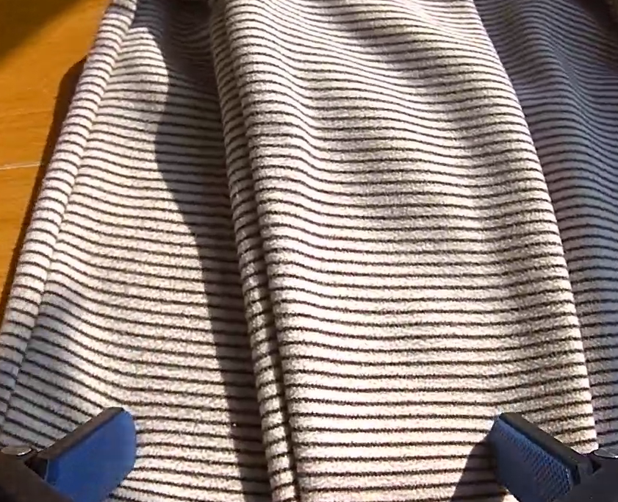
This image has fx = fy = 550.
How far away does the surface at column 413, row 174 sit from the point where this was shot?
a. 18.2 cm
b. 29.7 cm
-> a
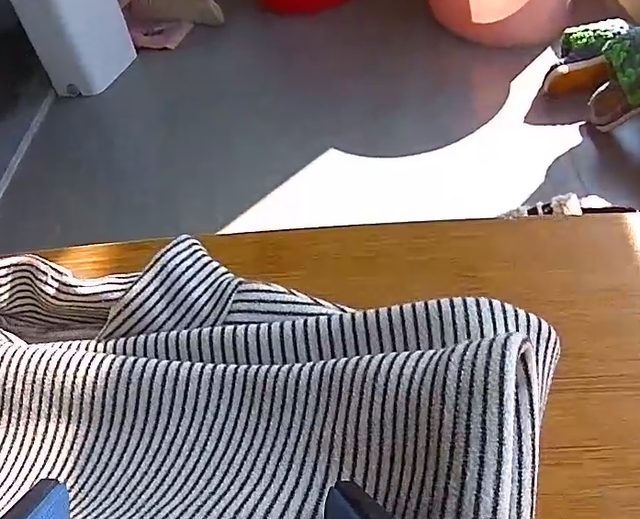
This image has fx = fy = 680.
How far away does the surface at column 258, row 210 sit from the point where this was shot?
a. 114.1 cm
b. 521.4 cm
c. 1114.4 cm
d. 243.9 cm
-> a
